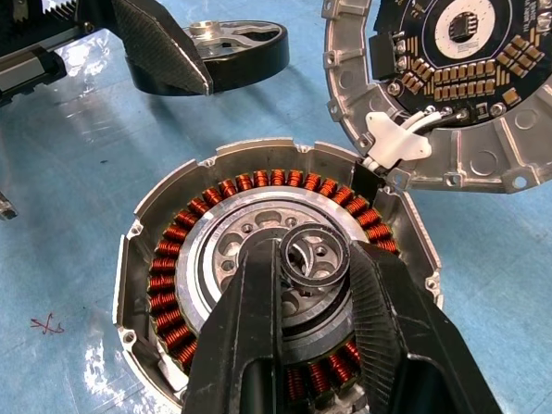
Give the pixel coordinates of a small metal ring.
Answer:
(312, 257)

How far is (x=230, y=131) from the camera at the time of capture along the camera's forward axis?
0.193 meters

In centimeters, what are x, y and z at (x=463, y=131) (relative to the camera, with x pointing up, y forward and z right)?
(2.0, 9.7, 4.9)

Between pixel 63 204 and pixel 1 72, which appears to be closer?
pixel 1 72

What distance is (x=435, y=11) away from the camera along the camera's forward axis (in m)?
0.099

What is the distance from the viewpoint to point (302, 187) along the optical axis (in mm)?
124

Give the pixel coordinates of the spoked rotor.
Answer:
[239,47]

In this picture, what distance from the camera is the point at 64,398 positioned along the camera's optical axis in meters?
0.118

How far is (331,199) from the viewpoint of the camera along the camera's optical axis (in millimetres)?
119

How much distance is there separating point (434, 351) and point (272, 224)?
0.208 feet

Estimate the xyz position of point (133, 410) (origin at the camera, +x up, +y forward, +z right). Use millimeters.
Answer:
(-66, 116, -46)

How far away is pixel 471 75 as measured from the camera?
0.311 ft

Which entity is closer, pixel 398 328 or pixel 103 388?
pixel 398 328

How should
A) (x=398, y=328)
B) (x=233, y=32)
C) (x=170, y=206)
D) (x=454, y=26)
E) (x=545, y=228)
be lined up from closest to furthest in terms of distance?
1. (x=398, y=328)
2. (x=454, y=26)
3. (x=170, y=206)
4. (x=545, y=228)
5. (x=233, y=32)

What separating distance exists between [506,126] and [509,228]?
0.077 metres

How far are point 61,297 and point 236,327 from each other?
0.359 feet

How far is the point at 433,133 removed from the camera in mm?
102

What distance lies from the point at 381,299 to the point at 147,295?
68 mm

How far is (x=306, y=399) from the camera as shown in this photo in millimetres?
88

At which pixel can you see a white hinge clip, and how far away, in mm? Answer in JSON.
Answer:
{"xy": [396, 139], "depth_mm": 109}
